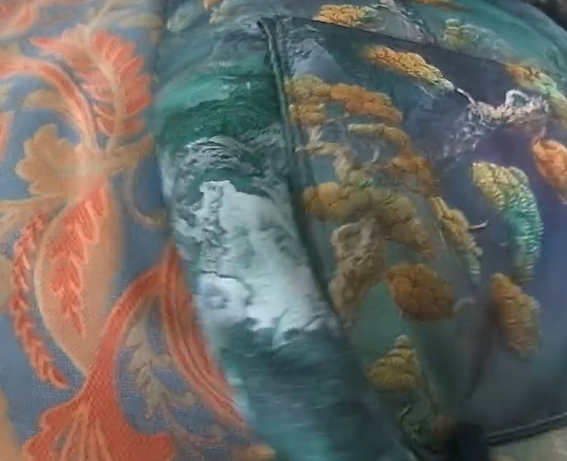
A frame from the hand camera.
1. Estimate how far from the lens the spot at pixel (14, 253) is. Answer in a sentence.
The range from the camera to the spot at pixel (14, 253) is 0.119 m.
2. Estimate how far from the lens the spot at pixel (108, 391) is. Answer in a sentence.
The range from the camera to the spot at pixel (108, 391) is 0.108 m.
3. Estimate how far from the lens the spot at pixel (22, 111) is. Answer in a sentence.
The range from the camera to the spot at pixel (22, 111) is 0.139 m.
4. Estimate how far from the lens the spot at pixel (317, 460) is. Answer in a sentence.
The range from the camera to the spot at pixel (317, 460) is 0.080 m.
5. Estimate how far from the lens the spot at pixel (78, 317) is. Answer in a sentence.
The range from the camera to the spot at pixel (78, 317) is 0.116 m.
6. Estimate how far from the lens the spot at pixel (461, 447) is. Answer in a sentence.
The range from the camera to the spot at pixel (461, 447) is 0.087 m.
